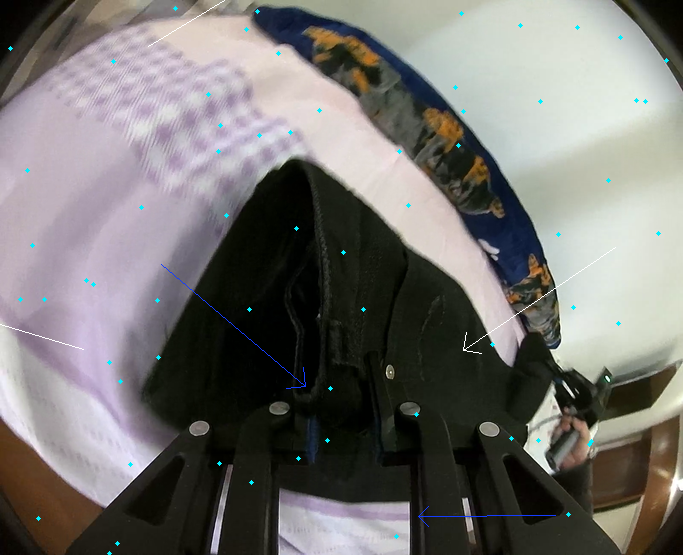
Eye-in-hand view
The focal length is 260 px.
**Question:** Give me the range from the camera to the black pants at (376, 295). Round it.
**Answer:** Depth: 8 inches.

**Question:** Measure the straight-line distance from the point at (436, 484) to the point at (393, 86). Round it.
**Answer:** 17 inches or so.

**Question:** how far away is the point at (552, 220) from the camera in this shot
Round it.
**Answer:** The camera is 19 inches from the point at (552, 220).

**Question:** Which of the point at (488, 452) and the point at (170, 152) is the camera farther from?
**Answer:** The point at (170, 152), it's more distant.

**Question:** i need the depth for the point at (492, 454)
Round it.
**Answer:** About 2 inches.

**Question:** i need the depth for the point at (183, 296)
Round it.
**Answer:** Looks like 4 inches.

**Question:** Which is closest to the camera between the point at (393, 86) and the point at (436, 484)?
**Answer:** Pretty sure it's the point at (436, 484).

